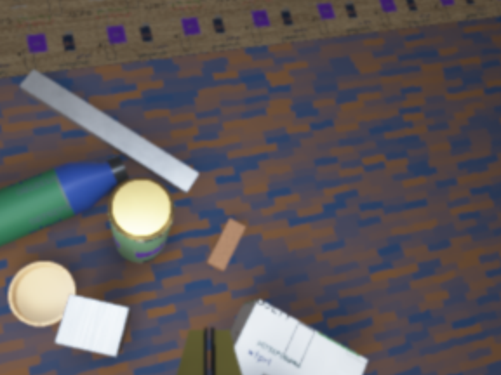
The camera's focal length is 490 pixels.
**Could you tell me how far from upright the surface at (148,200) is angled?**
Around 90°.

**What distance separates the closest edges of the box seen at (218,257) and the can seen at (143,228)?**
Around 4.8 centimeters.

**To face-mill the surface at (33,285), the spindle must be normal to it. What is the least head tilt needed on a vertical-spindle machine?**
Around 1°.

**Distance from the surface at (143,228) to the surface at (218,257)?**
Around 14.6 centimeters.

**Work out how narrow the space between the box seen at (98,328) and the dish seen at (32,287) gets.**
Around 1.1 centimeters.

